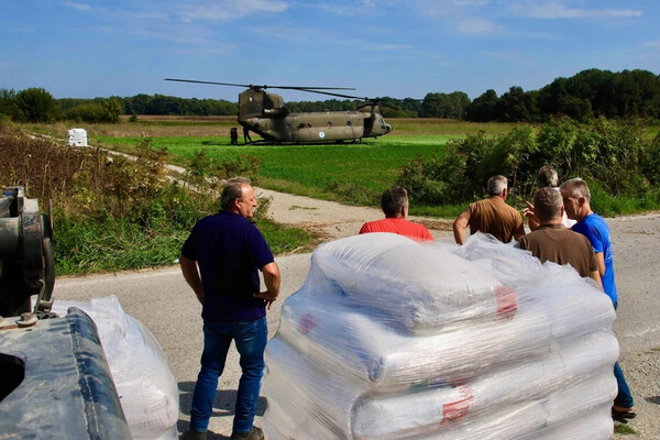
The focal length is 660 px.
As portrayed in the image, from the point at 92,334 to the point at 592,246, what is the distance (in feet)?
12.6

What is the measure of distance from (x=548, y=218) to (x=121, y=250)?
6.74 metres

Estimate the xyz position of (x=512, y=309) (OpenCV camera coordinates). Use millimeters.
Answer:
(903, 445, 3295)

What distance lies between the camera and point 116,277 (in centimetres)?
887

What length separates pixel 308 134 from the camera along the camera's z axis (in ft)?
140

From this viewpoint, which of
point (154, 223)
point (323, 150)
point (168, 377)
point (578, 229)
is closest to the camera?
point (168, 377)

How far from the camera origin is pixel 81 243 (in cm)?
946

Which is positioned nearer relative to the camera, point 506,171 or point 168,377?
point 168,377

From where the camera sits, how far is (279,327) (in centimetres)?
378

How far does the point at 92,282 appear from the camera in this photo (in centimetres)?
859

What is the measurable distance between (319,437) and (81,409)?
207 centimetres

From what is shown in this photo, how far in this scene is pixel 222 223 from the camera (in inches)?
171

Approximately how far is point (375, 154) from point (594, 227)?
30.1 m

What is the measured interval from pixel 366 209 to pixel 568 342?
12.1 m

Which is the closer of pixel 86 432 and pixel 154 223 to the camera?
pixel 86 432

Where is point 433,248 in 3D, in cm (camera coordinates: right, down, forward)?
(58, 16, 370)

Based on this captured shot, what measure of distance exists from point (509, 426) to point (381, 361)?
0.87 metres

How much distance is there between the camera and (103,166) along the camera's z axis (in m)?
11.9

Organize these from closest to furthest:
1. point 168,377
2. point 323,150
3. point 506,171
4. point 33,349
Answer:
1. point 33,349
2. point 168,377
3. point 506,171
4. point 323,150

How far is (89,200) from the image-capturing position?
33.3 ft

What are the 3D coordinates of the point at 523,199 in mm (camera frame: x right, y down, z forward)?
(4284, -452, 14734)

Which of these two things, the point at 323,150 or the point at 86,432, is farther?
the point at 323,150

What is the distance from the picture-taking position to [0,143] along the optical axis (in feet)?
46.3
